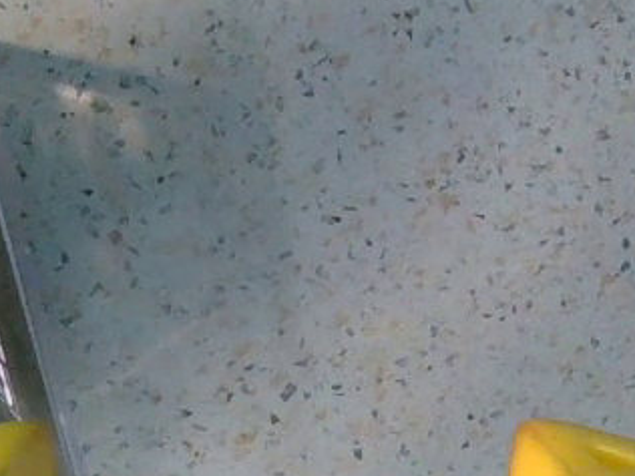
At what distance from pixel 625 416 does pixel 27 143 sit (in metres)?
0.181

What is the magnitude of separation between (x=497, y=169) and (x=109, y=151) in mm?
93

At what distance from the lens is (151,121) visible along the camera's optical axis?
0.163 metres

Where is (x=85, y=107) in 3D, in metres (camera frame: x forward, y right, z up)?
(0.158, -0.048, 0.027)

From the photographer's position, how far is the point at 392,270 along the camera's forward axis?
0.194 metres

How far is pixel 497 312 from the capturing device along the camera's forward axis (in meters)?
0.209

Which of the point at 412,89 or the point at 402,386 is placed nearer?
the point at 412,89

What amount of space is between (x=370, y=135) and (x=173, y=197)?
47mm

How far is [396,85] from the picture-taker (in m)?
0.179

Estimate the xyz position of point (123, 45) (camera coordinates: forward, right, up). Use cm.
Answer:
(15.6, -4.0, 4.0)

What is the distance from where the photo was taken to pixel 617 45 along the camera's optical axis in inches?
7.63

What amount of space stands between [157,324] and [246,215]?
32 millimetres

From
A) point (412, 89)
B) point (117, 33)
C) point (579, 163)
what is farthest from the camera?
point (579, 163)

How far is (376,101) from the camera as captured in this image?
17.8 centimetres

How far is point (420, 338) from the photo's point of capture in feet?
0.668

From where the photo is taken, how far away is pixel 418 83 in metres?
0.180

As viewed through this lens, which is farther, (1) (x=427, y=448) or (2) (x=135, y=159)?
(1) (x=427, y=448)

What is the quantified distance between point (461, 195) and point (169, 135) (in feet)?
0.239

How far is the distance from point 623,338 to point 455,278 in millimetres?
59

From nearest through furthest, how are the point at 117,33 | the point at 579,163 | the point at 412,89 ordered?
the point at 117,33
the point at 412,89
the point at 579,163

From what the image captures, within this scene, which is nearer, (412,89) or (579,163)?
(412,89)

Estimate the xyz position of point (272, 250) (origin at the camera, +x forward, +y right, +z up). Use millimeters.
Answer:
(182, -11, -2)

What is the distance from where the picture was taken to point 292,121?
17.4 cm
